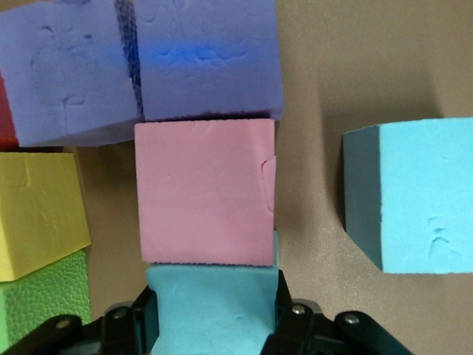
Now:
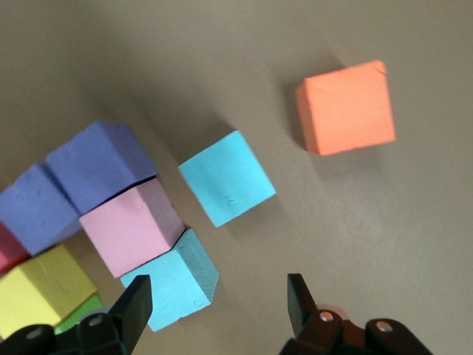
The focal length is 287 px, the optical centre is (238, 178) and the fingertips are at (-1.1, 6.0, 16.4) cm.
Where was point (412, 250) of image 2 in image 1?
out of view
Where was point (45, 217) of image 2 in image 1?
[77, 89]
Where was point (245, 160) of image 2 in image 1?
out of view
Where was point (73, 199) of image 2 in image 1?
[143, 84]
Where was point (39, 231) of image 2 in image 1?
[52, 111]
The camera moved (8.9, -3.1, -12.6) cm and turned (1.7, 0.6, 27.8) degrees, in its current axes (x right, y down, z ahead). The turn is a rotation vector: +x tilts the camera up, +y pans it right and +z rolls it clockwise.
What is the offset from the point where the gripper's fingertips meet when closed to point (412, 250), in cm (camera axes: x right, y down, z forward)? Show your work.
Match in image 1: out of view, so can't triangulate
Depth ≈ 29.4 cm
Right of the camera ≈ 18.1 cm
Down from the camera ≈ 7.4 cm
From the fingertips = (right, down, depth) - fingertips = (18.1, 7.4, 29.4) - (-1.1, 6.0, 16.4) = (19.2, 1.4, 13.0) cm
Would the fingertips close on that exact spot? no
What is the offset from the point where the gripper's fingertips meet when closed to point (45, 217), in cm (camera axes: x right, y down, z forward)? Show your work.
Match in image 1: (77, 89)
Lens distortion: small
Without the rotation = (77, 89) rotated by (-1.7, -0.6, -27.8) degrees = (53, 183)
Disparity in y = 183 - 217 = -34 px
Pixels from centre = 183 - 178 = 5 px
Depth = (focal length × move down - pixels from centre × move ahead) / disparity = (287 × (-3.1) - 5 × (-12.6)) / (-34) = (-889.7 - (-63)) / (-34) = -826.7 / (-34) = 24.3 cm
Right of the camera ≈ -16.5 cm
Down from the camera ≈ 3.3 cm
From the fingertips = (right, down, depth) - fingertips = (-16.5, 3.3, 24.3) - (-1.1, 6.0, 16.4) = (-15.4, -2.7, 7.9) cm
Would the fingertips close on that exact spot? no
